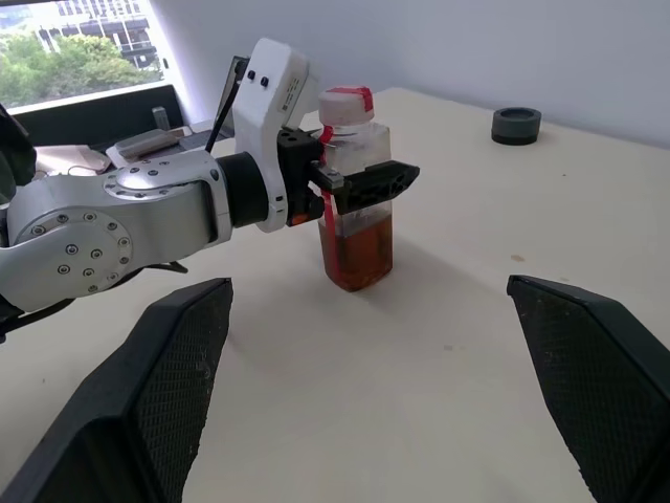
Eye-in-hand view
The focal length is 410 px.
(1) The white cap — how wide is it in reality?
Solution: roughly 3.8 centimeters
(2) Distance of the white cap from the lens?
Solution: roughly 27.9 centimeters
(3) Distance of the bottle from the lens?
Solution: roughly 32.8 centimeters
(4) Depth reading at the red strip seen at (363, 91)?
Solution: roughly 28.6 centimeters
